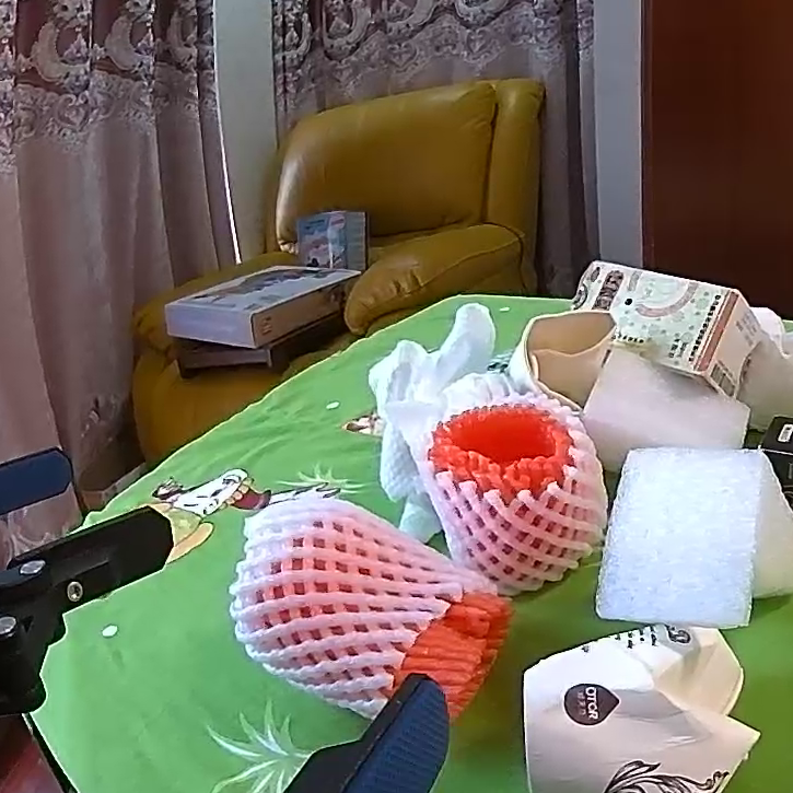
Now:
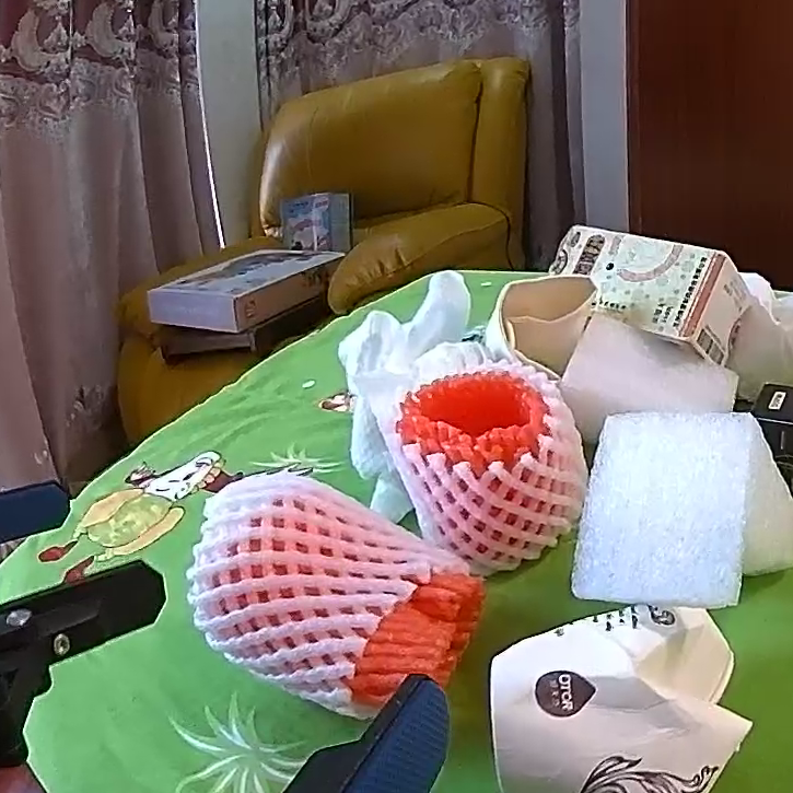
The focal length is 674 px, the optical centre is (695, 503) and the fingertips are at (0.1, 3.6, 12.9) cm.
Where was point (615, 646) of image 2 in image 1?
[636, 662]
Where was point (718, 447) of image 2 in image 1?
[729, 482]
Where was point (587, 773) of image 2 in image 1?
[610, 777]
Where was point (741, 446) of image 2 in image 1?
[751, 482]
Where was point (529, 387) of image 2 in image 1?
[555, 420]
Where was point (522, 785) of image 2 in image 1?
[549, 788]
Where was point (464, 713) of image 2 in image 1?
[491, 722]
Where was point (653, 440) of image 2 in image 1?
[670, 475]
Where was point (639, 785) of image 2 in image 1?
[657, 788]
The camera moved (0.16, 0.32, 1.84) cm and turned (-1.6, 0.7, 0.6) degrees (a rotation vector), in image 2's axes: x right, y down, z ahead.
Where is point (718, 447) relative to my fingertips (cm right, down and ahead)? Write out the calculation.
Same point in image 1: (729, 482)
Lens distortion: too large to triangulate
Estimated depth ≈ 19.8 cm
Right of the camera = (x - centre x) * depth / focal length = (718 - 695) * 19.8 / 674 = 0.7 cm
Down from the camera = (y - centre y) * depth / focal length = (447 - 503) * 19.8 / 674 = -1.6 cm
Offset = (right, down, depth) - fingertips = (0.7, -1.6, 19.8) - (0.1, 3.6, 12.9) = (0.6, -5.2, 6.9) cm
Between the fingers? no
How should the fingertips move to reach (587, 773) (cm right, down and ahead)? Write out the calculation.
Same point in image 1: (610, 777)
Lens distortion: large, but it has little effect on this depth
With the camera's turn undone = (610, 777) rotated by (1.6, -0.7, -0.6) degrees = (605, 757)
Disparity in x = 605 - 587 = 18 px
Pixels from centre = 605 - 695 = -90 px
Depth = (focal length * move right - pixels from centre * move ahead) / disparity = (674 * 0.16 - (-90) * 1.84) / 18 = (107.84 - (-165.6)) / 18 = 273.44 / 18 = 15.2 cm
Right of the camera ≈ -2.6 cm
Down from the camera ≈ 6.5 cm
Offset = (right, down, depth) - fingertips = (-2.6, 6.5, 15.2) - (0.1, 3.6, 12.9) = (-2.7, 2.9, 2.3) cm
Between the fingers? no
